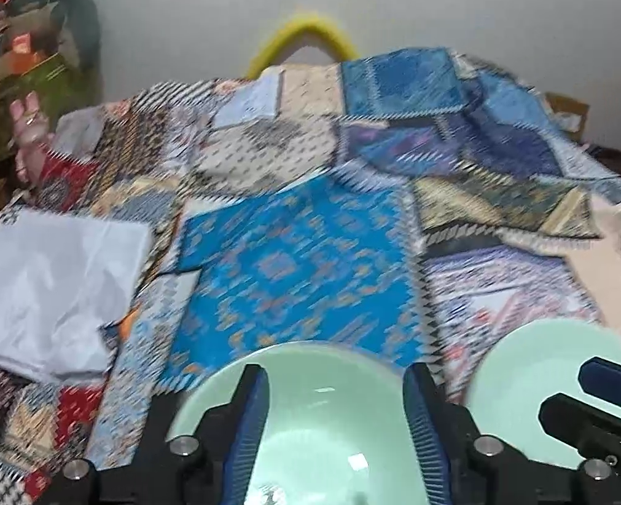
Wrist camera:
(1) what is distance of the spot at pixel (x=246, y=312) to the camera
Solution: 29.9 centimetres.
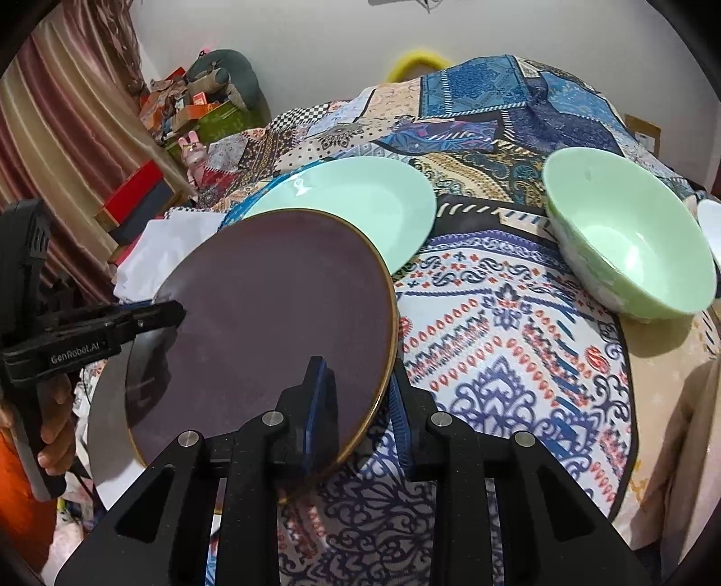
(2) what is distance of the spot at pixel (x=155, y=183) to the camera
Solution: 75.8 centimetres.
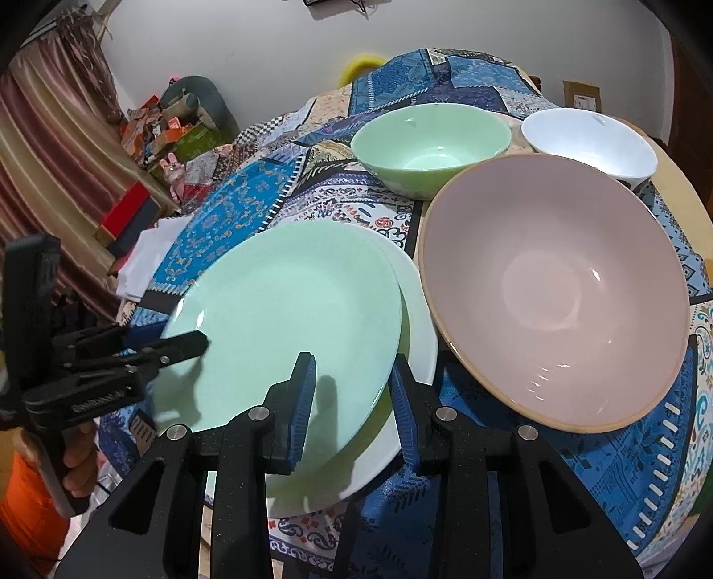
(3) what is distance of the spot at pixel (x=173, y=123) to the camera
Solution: 118.5 centimetres.
